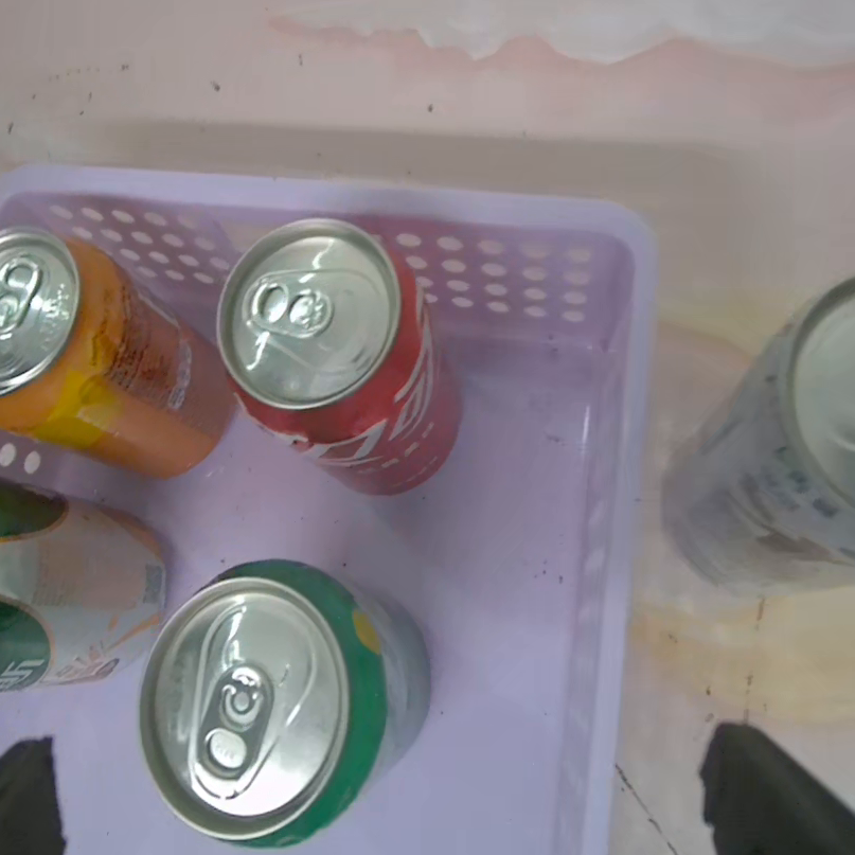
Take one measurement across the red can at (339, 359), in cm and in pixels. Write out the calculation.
Real size: about 5.8 cm
Edges: (242, 401), (430, 322)
Size in the image = sqrt((430 - 242)^2 + (401 - 322)^2) = 204 px
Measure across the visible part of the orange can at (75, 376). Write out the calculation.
Real size: about 6.0 cm
Edges: (54, 443), (113, 261)
Size in the image = sqrt((113 - 54)^2 + (443 - 261)^2) = 191 px
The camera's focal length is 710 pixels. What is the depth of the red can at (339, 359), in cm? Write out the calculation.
Depth = focal length * real size / size in the image = 710 * 5.8 / 204 = 20.2 cm
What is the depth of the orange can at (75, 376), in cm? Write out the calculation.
Depth = focal length * real size / size in the image = 710 * 6.0 / 191 = 22.3 cm
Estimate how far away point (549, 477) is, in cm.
28.6
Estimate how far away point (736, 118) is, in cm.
31.9
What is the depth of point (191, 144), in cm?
38.1
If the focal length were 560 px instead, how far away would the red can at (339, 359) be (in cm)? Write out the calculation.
Depth = focal length * real size / size in the image = 560 * 5.8 / 204 = 15.9 cm
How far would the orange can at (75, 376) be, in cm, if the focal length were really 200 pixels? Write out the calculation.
Depth = focal length * real size / size in the image = 200 * 6.0 / 191 = 6.3 cm
